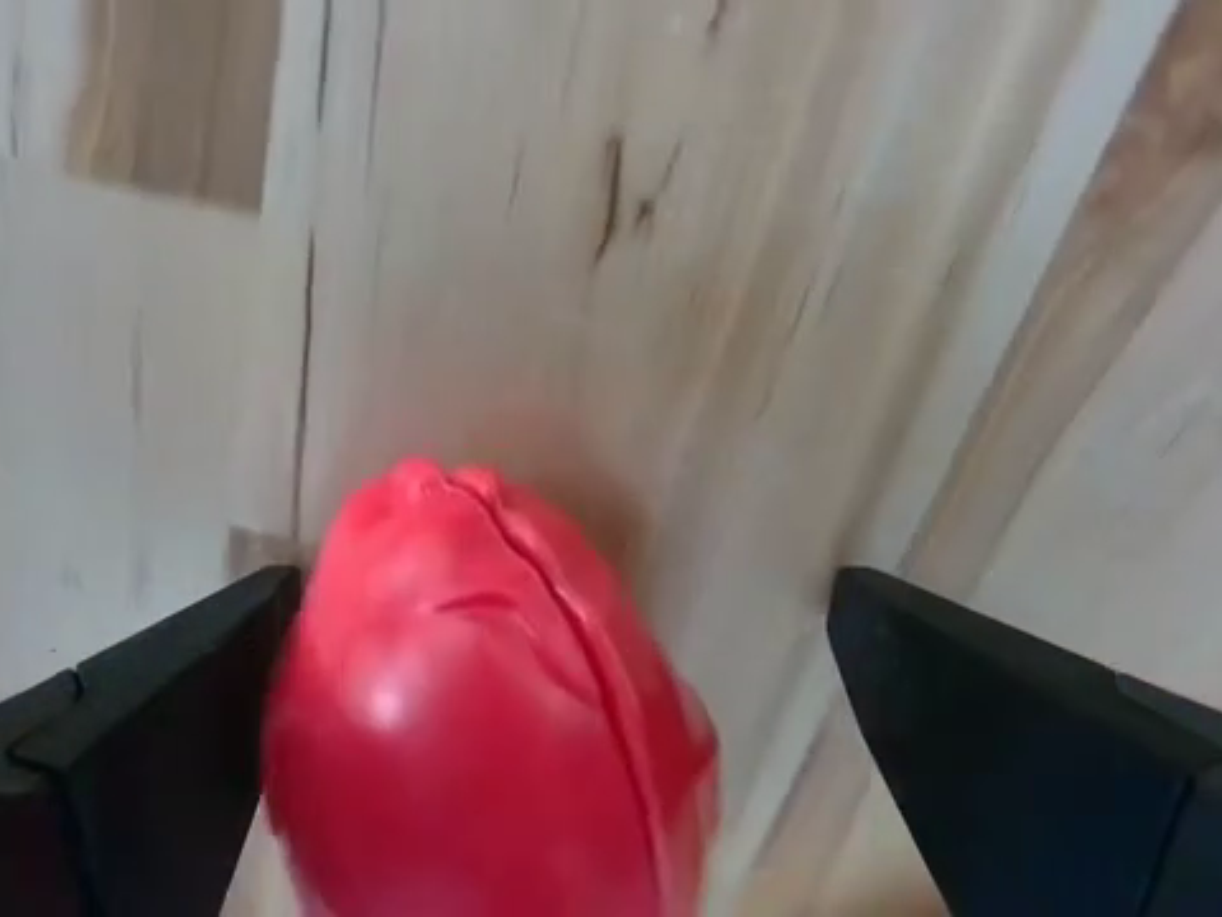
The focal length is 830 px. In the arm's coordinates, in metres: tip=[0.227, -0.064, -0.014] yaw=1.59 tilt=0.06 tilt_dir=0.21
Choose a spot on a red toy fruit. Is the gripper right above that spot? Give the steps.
Red toy fruit: pixel (484, 694)
Spot straight below the gripper: (586, 610)
Offset right in the image ≈ -0.013 m
Offset up in the image ≈ 0.011 m (as if seen from straight overhead; perspective puts the point's pixel below the landing spot)
Image right, in the arm's axes = (cos(yaw), sin(yaw)) = (cos(1.59), sin(1.59)) = (-0.019, 1.000)
Image up, in the arm's axes = (-sin(yaw), cos(yaw)) = (-1.000, -0.019)
Move = offset right × image right + offset up × image up = -0.013 × (-0.019, 1.000) + 0.011 × (-1.000, -0.019) = (-0.011, -0.013) m
Goal = tip + move = (0.227, -0.064) + (-0.011, -0.013) = (0.216, -0.077) m
Distance to move = √((-0.011)² + (-0.013)²) = 0.017 m
Lined up (within 0.02 m)? 0.017 < 0.02, so yes
